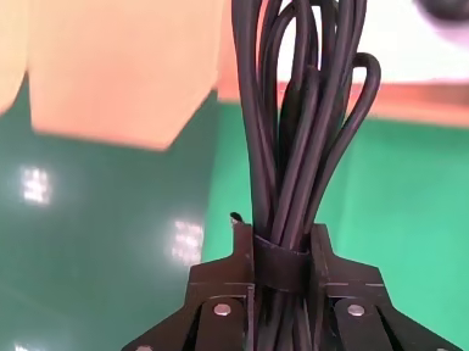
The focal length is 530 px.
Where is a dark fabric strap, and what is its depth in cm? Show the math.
Position in the image: (282, 263)
Edges: (273, 287), (284, 249)
Size in the image = sqrt((284 - 273)^2 + (287 - 249)^2) = 40 px
Physical size: about 1.2 cm
Distance from the camera = focal length * physical size / size in the image = 530 * 1.2 / 40 = 15.9 cm
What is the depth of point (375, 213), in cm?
33.3
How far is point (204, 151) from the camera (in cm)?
39.0
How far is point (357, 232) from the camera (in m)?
0.339
